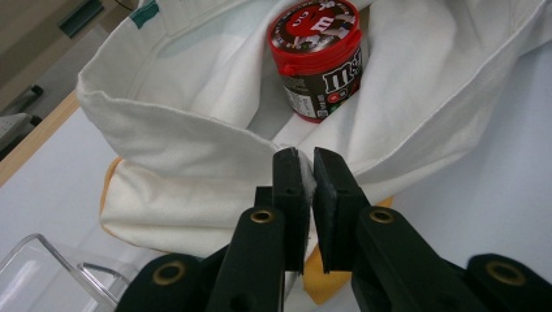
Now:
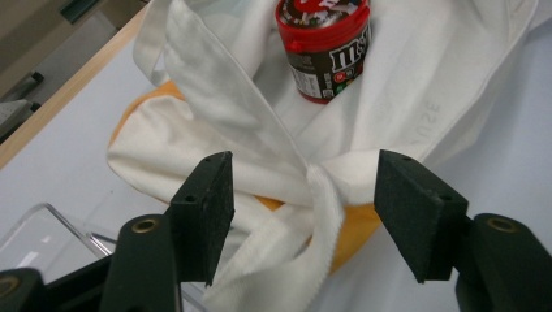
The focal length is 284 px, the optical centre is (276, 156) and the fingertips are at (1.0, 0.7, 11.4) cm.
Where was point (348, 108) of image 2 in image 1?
[342, 127]
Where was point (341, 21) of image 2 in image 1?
[333, 45]
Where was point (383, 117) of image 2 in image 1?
[380, 135]
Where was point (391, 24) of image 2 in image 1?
[389, 43]
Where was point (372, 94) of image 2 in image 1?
[369, 111]
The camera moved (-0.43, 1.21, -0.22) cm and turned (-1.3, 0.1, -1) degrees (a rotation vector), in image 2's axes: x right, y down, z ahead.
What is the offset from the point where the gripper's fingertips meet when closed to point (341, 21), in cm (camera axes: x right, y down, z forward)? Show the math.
In image 1: (333, 45)
Lens distortion: small
With the camera's turn undone = (333, 45) rotated by (1.3, -0.1, 1) degrees = (335, 39)
Parallax in y = 39 - 21 = 18 px
Pixels from centre = 39 - 156 = -117 px
Depth = (focal length * move down - pixels from centre * move ahead) / parallax = (284 * 1.21 - (-117) * (-0.22)) / 18 = (343.64 - 25.74) / 18 = 317.9 / 18 = 17.7 cm
Right of the camera = (x - centre x) * depth / focal length = (341 - 276) * 17.7 / 284 = 4.1 cm
Down from the camera = (y - centre y) * depth / focal length = (21 - 156) * 17.7 / 284 = -8.4 cm
Offset = (right, down, depth) - fingertips = (4.1, -8.4, 17.7) - (1.0, 0.7, 11.4) = (3.1, -9.1, 6.3) cm
Between the fingers? no
